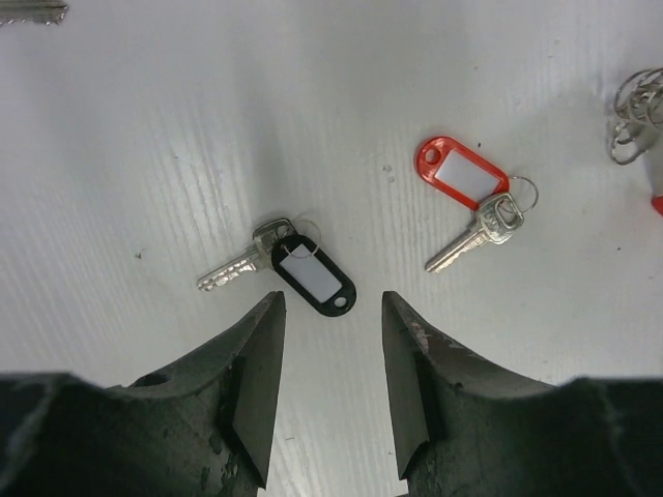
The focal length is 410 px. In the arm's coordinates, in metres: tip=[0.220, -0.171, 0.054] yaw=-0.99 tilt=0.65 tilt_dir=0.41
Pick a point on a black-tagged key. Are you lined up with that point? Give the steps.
Black-tagged key: at (314, 274)
Where the gripper would land if it went straight down: (320, 268)
Offset right in the image ≈ -0.003 m
Offset up in the image ≈ -0.003 m
Image right, in the arm's axes = (cos(yaw), sin(yaw)) = (cos(-0.99), sin(-0.99)) = (0.549, -0.836)
Image up, in the arm's axes = (-sin(yaw), cos(yaw)) = (0.836, 0.549)
Move = offset right · image right + offset up · image up = -0.003 · (0.549, -0.836) + (-0.003) · (0.836, 0.549) = (-0.004, 0.001) m
Goal = tip + move = (0.220, -0.171) + (-0.004, 0.001) = (0.216, -0.170) m
Length of the move = √((-0.004)² + 0.001²) = 0.004 m
Lined up (within 0.02 m)? 0.004 < 0.02, so yes
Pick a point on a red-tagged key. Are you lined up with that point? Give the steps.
Red-tagged key: at (448, 165)
Where the gripper would land if it went straight down: (320, 268)
Offset right in the image ≈ 0.058 m
Offset up in the image ≈ 0.047 m
Image right, in the arm's axes = (cos(yaw), sin(yaw)) = (cos(-0.99), sin(-0.99)) = (0.549, -0.836)
Image up, in the arm's axes = (-sin(yaw), cos(yaw)) = (0.836, 0.549)
Move = offset right · image right + offset up · image up = 0.058 · (0.549, -0.836) + 0.047 · (0.836, 0.549) = (0.071, -0.023) m
Goal = tip + move = (0.220, -0.171) + (0.071, -0.023) = (0.291, -0.194) m
Length of the move = √(0.071² + (-0.023)²) = 0.075 m
Lined up (within 0.02 m)? 0.075 ≥ 0.02, so no
